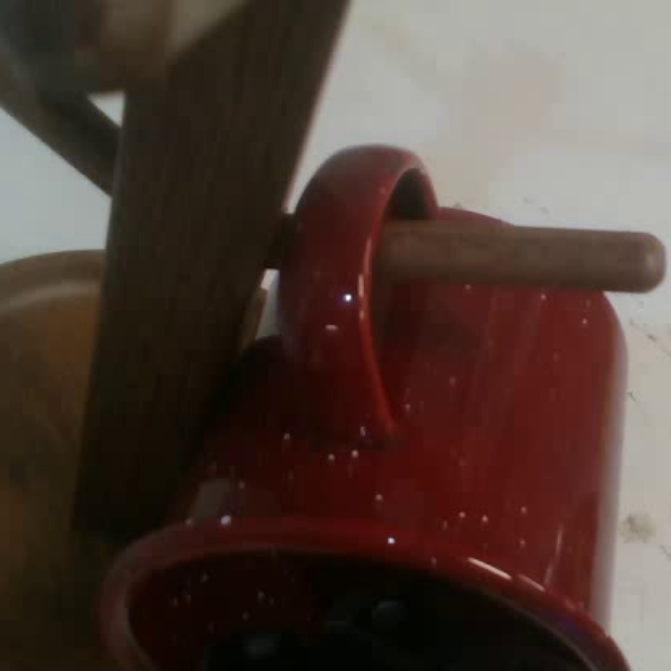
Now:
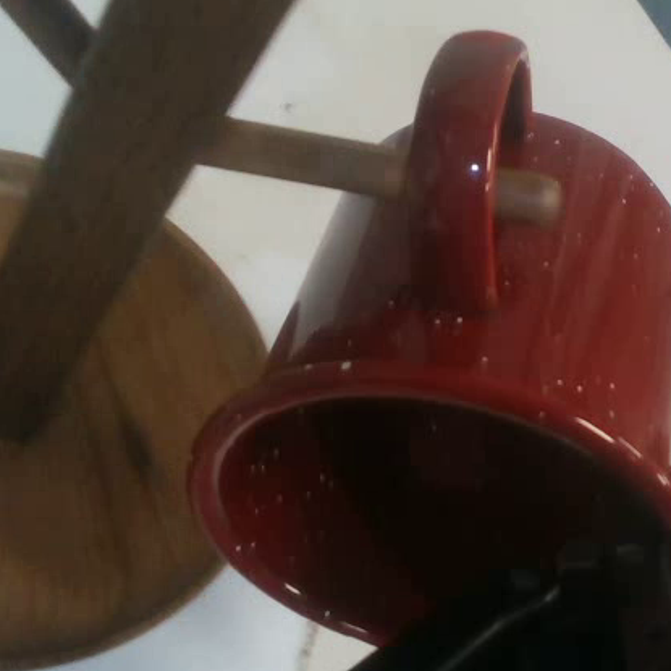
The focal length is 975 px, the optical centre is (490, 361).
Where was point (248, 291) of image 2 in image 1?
hidden
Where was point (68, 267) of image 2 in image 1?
[147, 383]
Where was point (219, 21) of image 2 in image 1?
[241, 112]
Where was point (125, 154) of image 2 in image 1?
[176, 264]
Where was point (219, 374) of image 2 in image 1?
hidden
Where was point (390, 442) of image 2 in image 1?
hidden
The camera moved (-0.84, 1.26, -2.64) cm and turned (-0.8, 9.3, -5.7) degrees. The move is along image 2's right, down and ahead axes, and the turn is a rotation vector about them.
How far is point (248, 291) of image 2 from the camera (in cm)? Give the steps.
In image 1: hidden, so can't triangulate
Estimated depth ≈ 33.3 cm
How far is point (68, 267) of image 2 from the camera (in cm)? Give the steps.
In image 1: (147, 383)
Lens distortion: small
With the camera's turn undone = (147, 383) rotated by (0.8, -9.3, 5.7) degrees = (-43, 325)
Disparity in x = -43 - 68 = -111 px
Pixels from centre = -43 - 490 = -533 px
Depth = (focal length · move right - pixels from centre · move ahead) / disparity = (975 · (-0.84) - (-533) · (-2.64)) / (-111) = (-819 - 1407.12) / (-111) = -2226.12 / (-111) = 20.1 cm
